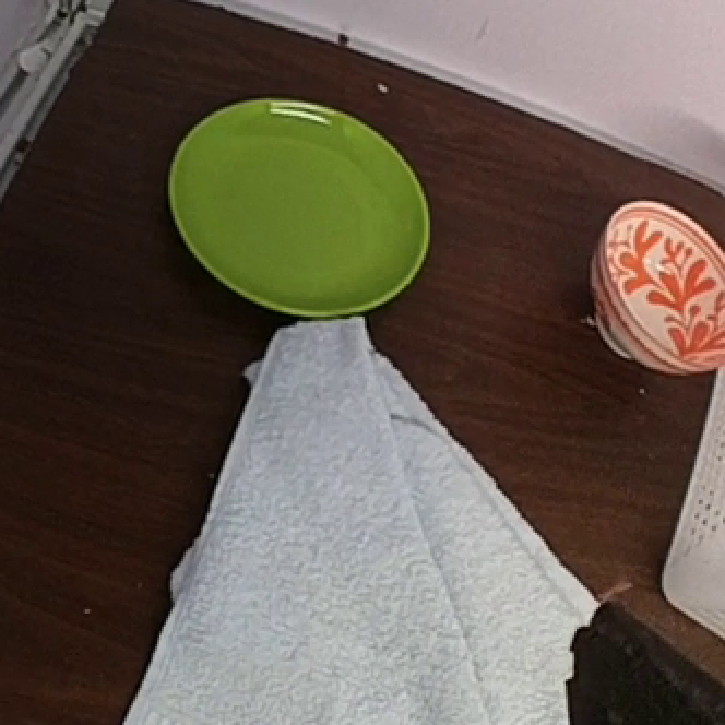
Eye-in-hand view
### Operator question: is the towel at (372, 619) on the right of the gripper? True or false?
true

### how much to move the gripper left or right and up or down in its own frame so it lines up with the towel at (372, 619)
right: 44 millimetres, down: 166 millimetres

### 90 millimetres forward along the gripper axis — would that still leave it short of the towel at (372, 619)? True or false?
true

